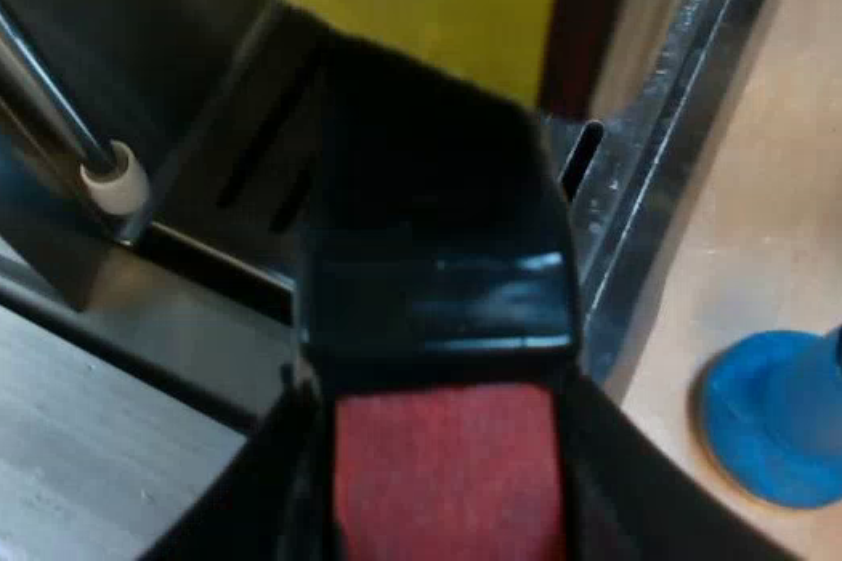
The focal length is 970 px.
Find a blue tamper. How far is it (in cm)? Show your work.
Pixel: (796, 415)
Opposite edges: (796, 332), (796, 508)
Size in pixels = 508 - 332 = 176 px
Real size ~ 5.0 cm
Depth = focal length * real size / size in pixels = 970 * 5.0 / 176 = 27.6 cm
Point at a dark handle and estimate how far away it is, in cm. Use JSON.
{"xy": [435, 258], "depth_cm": 9.4}
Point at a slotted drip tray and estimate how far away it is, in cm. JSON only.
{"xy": [202, 177], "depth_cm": 26.0}
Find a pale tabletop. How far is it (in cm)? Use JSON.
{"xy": [818, 113], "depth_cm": 33.3}
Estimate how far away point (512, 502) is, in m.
0.091
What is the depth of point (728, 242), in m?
0.313
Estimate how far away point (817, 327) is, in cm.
30.1
